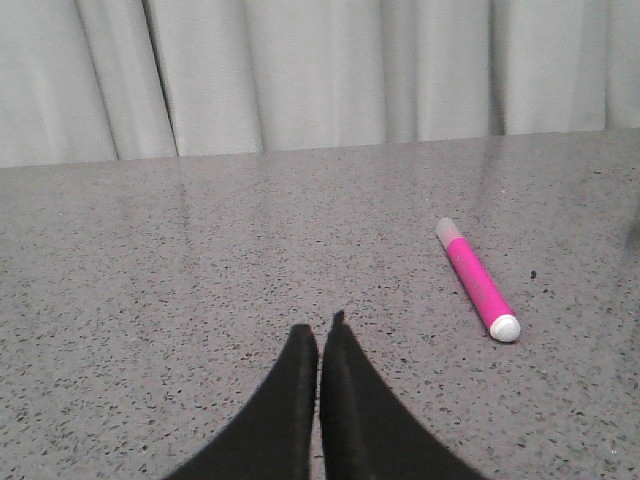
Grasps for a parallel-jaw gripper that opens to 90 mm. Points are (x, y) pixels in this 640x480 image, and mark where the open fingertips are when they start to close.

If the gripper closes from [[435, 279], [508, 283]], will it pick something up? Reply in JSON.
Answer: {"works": true}

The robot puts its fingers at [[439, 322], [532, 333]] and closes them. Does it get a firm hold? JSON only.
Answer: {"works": false, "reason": "off_balance"}

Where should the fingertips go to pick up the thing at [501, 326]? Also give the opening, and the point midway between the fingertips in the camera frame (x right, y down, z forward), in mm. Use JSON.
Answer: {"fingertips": [[439, 276], [495, 273]], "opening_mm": 35, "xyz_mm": [94, 35, 315]}

